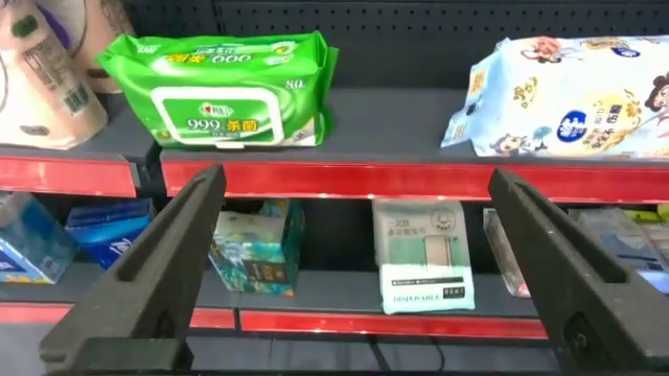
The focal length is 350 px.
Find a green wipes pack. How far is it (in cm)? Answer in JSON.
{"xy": [226, 92], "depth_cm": 30.4}
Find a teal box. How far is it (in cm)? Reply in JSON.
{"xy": [254, 255], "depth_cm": 55.8}
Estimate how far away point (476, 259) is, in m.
0.737
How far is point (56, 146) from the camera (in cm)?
35.9
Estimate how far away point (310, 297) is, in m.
0.665
